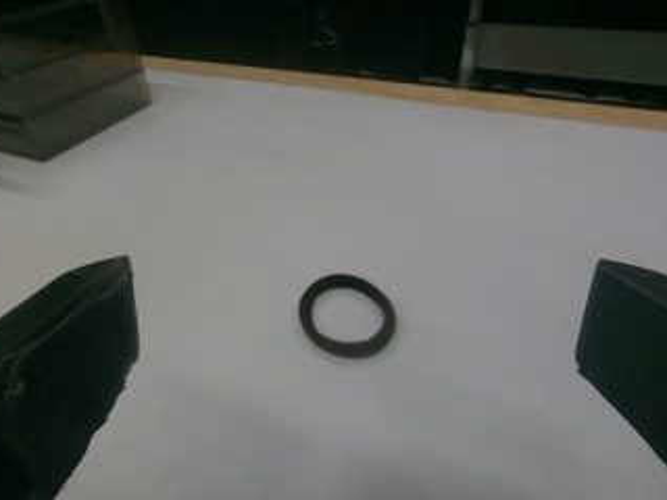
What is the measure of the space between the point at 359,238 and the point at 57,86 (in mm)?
278

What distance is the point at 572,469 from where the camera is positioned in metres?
0.167

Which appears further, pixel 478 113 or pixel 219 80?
pixel 219 80

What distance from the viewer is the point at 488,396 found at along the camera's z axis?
19.0cm

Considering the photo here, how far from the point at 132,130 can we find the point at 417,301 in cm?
31.2

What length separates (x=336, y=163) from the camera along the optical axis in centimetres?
34.5

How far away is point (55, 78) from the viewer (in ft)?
1.138

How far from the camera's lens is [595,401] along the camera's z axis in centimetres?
18.8

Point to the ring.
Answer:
(347, 315)

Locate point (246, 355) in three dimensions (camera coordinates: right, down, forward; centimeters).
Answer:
(-4.0, 4.8, 20.6)

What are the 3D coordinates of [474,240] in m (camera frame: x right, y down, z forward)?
(0.082, -0.005, 0.269)

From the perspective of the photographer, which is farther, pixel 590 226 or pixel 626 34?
pixel 626 34

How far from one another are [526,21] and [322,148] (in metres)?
1.518

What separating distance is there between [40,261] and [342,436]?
0.679 feet

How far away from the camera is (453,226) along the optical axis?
28.0 centimetres

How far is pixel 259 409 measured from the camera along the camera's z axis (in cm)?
18.5

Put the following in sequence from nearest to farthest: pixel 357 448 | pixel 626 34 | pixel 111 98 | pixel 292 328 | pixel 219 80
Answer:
pixel 357 448, pixel 292 328, pixel 111 98, pixel 219 80, pixel 626 34

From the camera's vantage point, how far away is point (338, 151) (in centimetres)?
36.1
